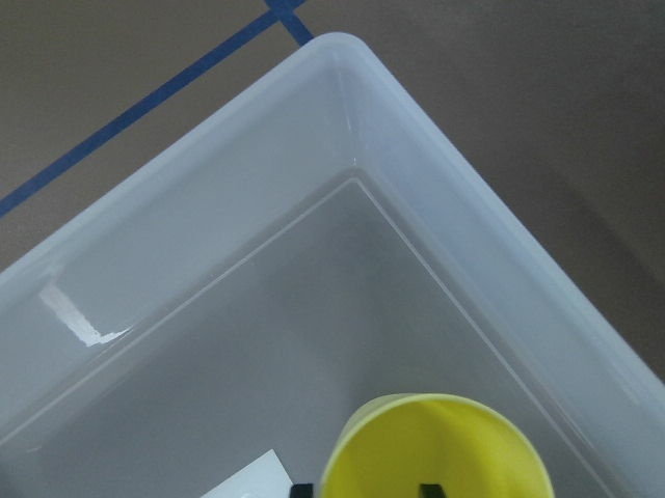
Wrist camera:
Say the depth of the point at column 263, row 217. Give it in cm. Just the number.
26.1

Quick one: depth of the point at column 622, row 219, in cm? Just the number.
24.6

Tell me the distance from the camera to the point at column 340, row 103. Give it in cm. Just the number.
21.8

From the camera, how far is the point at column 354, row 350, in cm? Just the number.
24.9

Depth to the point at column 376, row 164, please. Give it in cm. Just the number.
26.0

